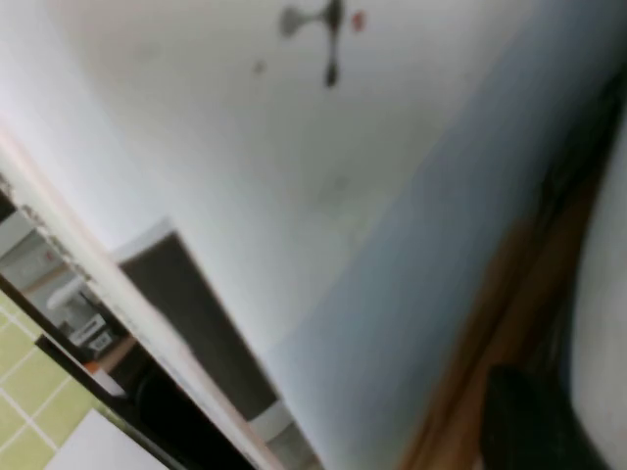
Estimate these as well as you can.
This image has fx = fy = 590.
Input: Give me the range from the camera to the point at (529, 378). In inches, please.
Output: 4.1 in
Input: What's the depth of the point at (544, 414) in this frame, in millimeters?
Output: 91 mm
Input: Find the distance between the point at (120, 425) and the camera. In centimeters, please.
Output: 36.2 cm
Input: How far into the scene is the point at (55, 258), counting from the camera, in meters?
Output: 0.209 m
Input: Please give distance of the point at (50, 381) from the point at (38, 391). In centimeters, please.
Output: 1.0 cm
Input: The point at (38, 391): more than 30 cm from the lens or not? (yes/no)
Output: Yes
